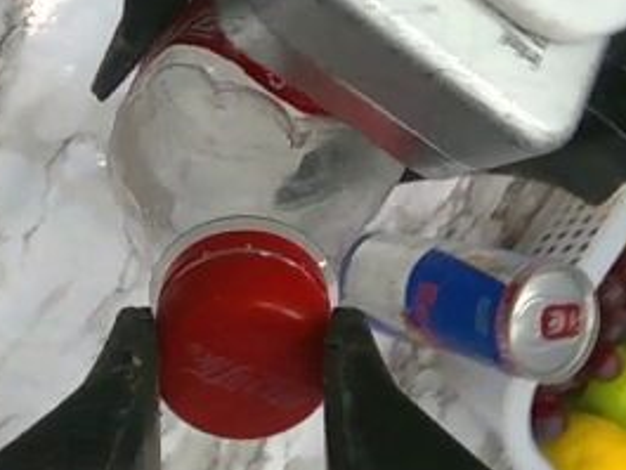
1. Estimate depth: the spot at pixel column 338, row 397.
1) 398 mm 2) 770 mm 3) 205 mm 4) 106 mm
4
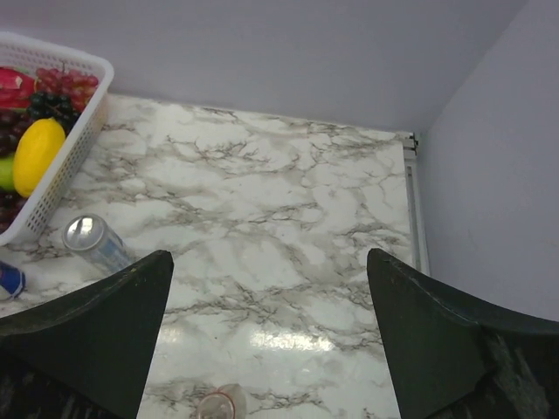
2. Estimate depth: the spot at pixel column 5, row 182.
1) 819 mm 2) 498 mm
2
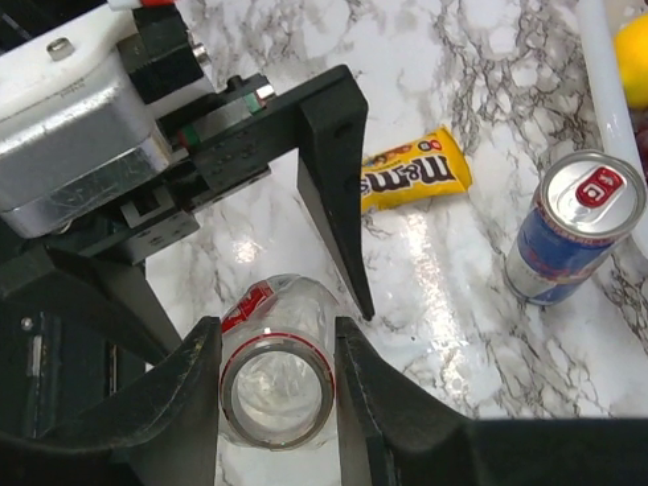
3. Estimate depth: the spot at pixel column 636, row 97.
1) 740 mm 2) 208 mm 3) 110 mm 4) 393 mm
4
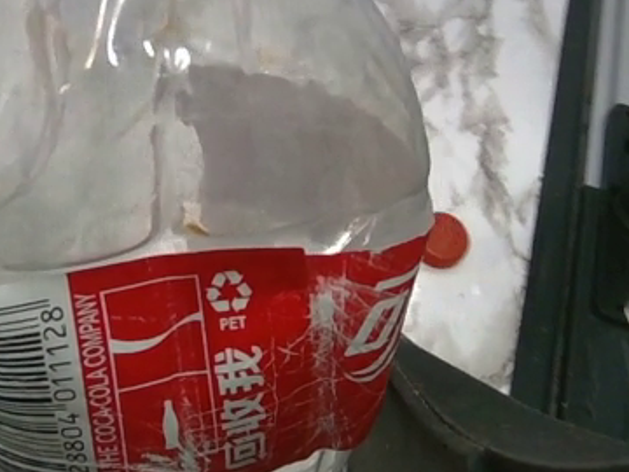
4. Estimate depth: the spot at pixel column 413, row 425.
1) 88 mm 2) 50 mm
1
